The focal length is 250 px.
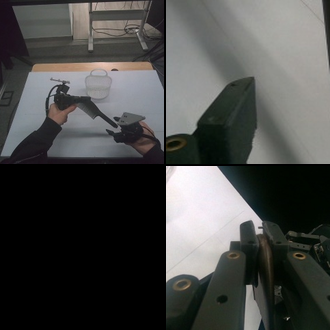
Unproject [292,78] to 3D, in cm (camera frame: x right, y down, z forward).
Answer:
(3.9, -0.3, 22.0)

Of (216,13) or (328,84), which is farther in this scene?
(216,13)

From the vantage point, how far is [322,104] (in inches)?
8.04

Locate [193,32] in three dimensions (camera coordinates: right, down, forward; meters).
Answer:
(-0.050, -0.047, 0.256)

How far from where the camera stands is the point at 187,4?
0.277 meters

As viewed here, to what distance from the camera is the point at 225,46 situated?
24.5 cm

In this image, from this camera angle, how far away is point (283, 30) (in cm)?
25.0

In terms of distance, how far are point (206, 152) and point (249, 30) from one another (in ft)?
0.625

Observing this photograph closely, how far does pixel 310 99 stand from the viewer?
0.207 meters

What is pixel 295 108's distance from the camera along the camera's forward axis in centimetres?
20.4

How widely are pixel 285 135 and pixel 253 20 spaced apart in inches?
4.90

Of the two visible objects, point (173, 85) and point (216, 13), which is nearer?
point (173, 85)

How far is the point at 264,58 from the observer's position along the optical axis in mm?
233

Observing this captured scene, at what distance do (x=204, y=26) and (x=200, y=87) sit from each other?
6.9cm

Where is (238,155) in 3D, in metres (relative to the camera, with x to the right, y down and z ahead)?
(-0.003, 0.023, 0.082)

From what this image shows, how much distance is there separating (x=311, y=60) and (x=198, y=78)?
3.98 inches

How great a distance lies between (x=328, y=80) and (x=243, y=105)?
147 millimetres

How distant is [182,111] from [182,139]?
0.142 meters

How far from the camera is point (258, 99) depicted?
0.212m

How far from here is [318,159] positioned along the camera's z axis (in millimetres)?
181

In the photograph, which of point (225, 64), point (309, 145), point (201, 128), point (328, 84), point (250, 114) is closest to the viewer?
point (201, 128)

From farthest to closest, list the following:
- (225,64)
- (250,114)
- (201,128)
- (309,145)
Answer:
(225,64)
(309,145)
(250,114)
(201,128)

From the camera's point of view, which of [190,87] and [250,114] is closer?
[250,114]
